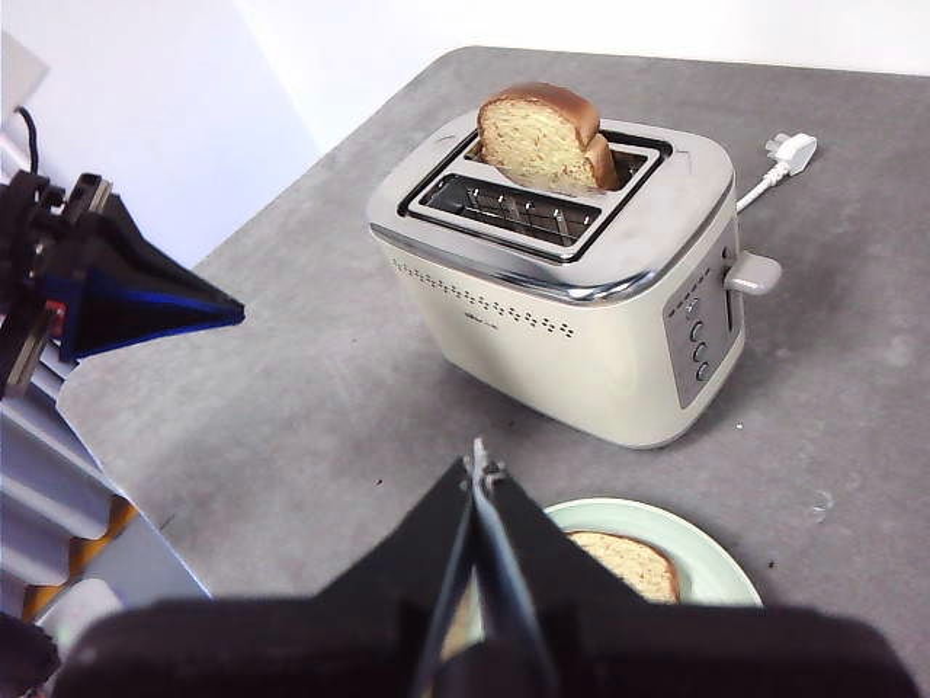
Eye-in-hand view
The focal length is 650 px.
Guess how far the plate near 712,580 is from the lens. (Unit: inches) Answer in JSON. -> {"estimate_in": 16.3}
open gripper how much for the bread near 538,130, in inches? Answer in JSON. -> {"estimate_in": 2.6}
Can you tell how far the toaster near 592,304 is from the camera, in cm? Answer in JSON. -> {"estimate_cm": 36.3}
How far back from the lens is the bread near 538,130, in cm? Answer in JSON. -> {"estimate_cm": 43.5}
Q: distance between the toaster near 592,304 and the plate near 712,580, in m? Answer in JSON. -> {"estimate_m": 0.197}
